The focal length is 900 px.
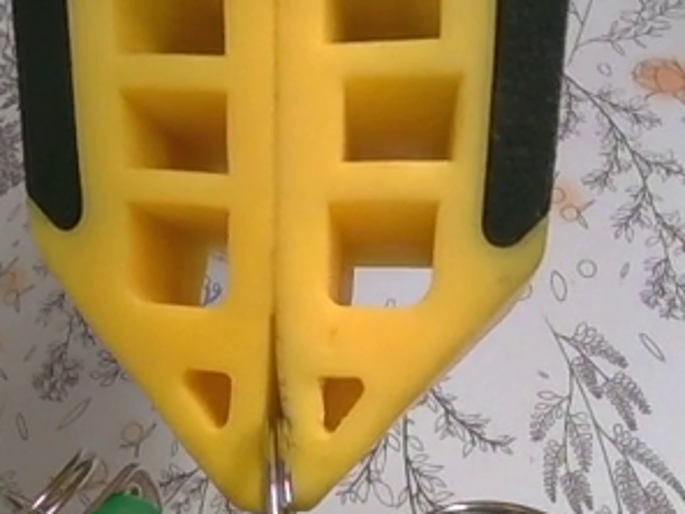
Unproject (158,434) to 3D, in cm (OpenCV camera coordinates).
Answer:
(-5.9, 5.7, 28.6)

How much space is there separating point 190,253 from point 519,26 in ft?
0.142

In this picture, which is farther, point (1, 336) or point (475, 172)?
point (1, 336)

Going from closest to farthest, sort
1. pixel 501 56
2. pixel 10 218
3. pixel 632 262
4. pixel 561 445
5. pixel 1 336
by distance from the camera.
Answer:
pixel 501 56
pixel 561 445
pixel 632 262
pixel 1 336
pixel 10 218

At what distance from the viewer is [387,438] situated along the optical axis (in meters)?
0.273

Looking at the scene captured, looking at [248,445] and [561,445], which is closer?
[248,445]

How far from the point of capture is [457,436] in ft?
0.887

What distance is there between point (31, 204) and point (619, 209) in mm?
252

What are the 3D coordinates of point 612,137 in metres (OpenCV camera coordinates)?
(0.095, -0.042, 0.327)

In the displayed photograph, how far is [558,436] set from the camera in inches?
10.46

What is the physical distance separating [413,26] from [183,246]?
0.034 m

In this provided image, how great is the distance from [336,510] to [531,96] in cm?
20.2

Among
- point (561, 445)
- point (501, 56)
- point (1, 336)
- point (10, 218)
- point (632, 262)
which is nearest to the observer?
point (501, 56)

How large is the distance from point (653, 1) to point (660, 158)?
8.2 centimetres

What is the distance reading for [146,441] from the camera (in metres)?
0.284

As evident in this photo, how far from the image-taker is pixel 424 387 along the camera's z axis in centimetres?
8.9

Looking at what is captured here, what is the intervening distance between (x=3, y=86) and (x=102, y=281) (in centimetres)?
34.7

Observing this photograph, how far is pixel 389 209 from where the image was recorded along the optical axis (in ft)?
0.283

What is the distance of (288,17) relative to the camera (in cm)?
8.2

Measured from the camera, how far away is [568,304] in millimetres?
291

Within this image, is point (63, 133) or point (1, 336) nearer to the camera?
point (63, 133)

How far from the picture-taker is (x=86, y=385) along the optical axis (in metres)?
0.300

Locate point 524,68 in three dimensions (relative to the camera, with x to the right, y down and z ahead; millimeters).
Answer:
(16, -17, 81)
